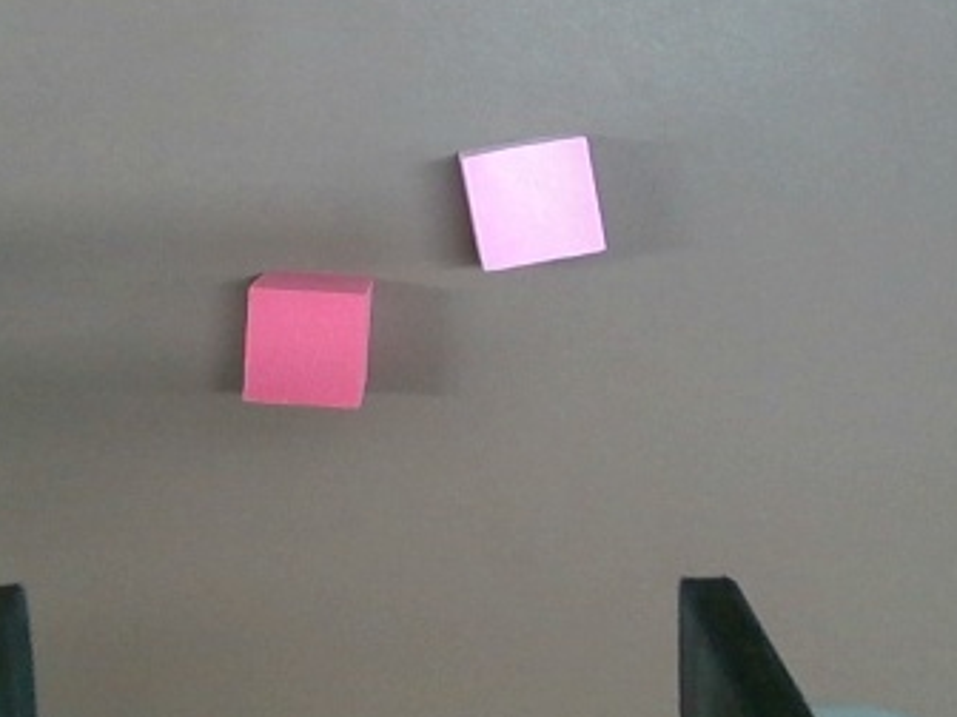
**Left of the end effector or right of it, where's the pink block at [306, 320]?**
Should be left.

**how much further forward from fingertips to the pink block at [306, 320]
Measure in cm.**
The pink block at [306, 320]: 39.3cm.

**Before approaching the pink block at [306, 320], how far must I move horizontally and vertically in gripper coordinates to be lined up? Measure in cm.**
You'd move 4.9cm to the left and 4.9cm down.

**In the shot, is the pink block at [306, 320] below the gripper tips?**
No.

